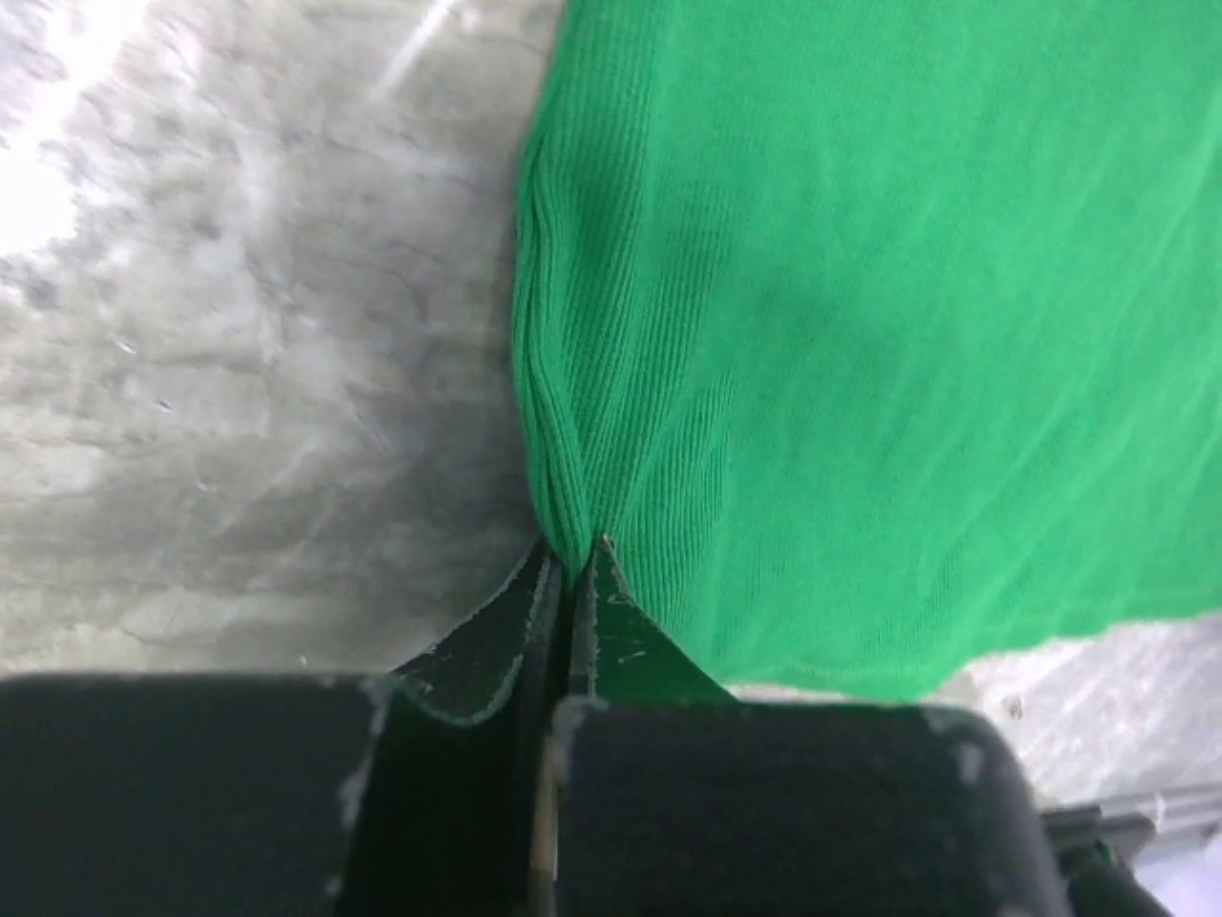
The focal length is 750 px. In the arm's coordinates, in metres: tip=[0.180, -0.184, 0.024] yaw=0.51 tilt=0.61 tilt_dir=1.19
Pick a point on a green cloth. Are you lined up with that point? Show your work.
Green cloth: at (867, 297)
Spot straight below the gripper: (560, 529)
Offset right in the picture ≈ 0.083 m
Offset up in the picture ≈ 0.037 m
Picture right, in the arm's axes = (cos(yaw), sin(yaw)) = (cos(0.51), sin(0.51)) = (0.873, 0.488)
Picture up, in the arm's axes = (-sin(yaw), cos(yaw)) = (-0.488, 0.873)
Move = offset right × picture right + offset up × picture up = 0.083 × (0.873, 0.488) + 0.037 × (-0.488, 0.873) = (0.054, 0.073) m
Goal = tip + move = (0.180, -0.184) + (0.054, 0.073) = (0.234, -0.111) m
Length of the move = √(0.054² + 0.073²) = 0.091 m
Lined up (within 0.02 m)? 0.091 ≥ 0.02, so no
